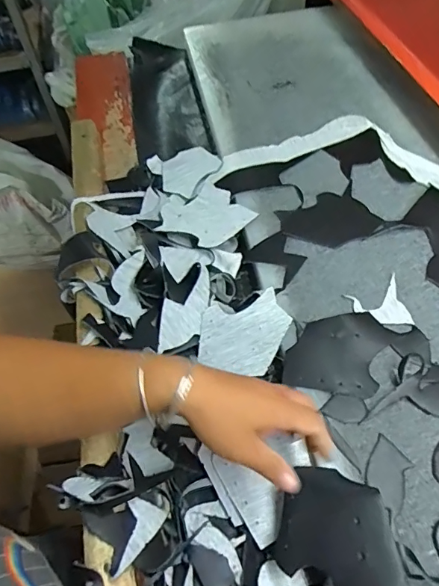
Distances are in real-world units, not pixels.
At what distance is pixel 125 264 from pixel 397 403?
35.8 cm

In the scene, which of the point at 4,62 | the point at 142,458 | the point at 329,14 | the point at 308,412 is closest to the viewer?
the point at 308,412

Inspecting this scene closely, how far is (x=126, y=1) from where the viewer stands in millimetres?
1416

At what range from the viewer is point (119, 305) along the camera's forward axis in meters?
0.540

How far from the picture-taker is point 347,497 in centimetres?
39.2

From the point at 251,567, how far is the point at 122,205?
0.486 metres

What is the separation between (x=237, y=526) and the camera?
1.384 feet

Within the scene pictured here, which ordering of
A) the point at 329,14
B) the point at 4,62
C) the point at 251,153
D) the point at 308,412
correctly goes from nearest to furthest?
the point at 308,412 → the point at 251,153 → the point at 329,14 → the point at 4,62

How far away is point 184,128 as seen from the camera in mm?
807

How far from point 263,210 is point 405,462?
0.369m

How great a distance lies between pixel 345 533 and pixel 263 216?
1.326 ft

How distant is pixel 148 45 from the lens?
0.934 metres

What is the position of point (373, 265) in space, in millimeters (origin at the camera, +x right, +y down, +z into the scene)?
(198, -35, 563)

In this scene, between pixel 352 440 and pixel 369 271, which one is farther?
pixel 369 271

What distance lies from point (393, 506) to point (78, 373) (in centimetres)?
31.1

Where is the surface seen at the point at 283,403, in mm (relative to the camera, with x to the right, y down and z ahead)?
(54, 94, 372)

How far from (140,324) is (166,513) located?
0.695ft

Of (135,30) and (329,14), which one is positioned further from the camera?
(135,30)

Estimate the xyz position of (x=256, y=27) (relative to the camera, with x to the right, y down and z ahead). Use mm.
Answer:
(80, -574, 948)

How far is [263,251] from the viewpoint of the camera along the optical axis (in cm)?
59.4

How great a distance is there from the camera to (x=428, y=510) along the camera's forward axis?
40.3 centimetres

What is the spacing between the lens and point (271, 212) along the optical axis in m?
0.629

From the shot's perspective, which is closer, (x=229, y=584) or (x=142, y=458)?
(x=229, y=584)
